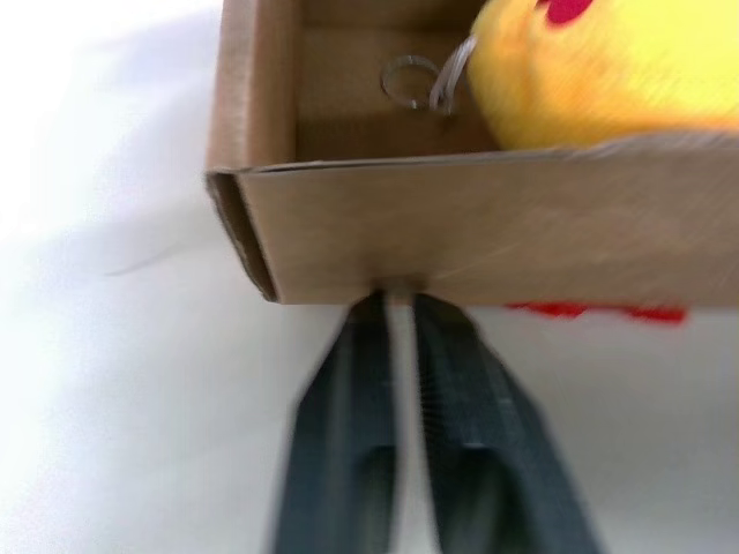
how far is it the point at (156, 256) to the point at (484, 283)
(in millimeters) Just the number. 83
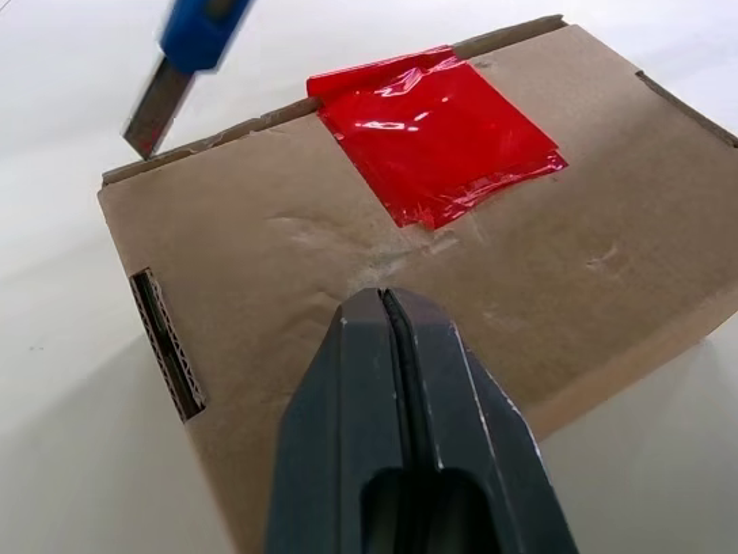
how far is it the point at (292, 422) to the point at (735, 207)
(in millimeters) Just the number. 113
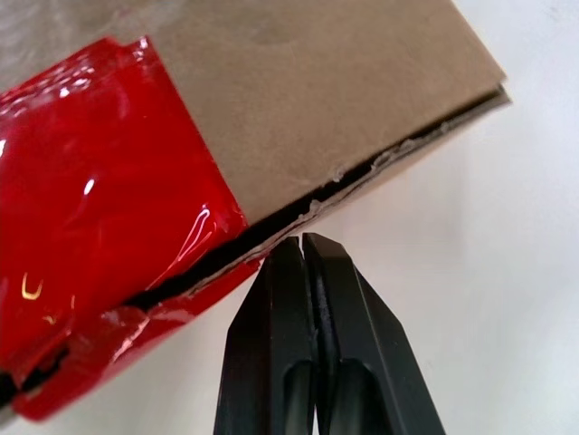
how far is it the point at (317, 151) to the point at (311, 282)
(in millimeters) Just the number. 27
